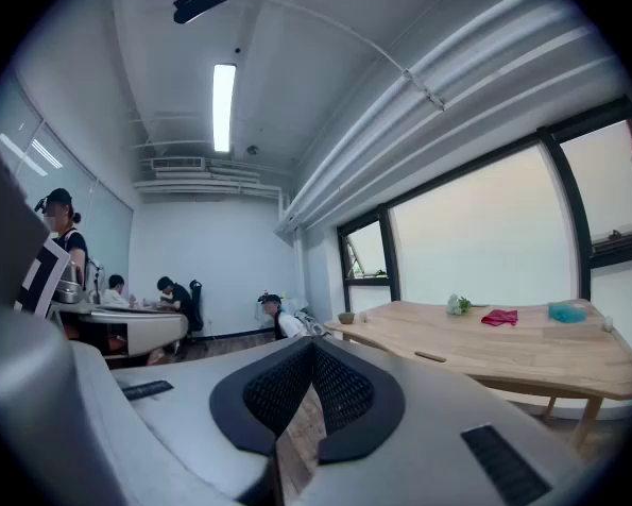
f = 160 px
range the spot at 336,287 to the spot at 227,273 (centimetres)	190
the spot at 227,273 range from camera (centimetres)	264
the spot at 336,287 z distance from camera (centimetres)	236
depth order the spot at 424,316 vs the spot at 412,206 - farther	spot at 412,206
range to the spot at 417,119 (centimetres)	79
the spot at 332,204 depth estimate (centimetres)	218
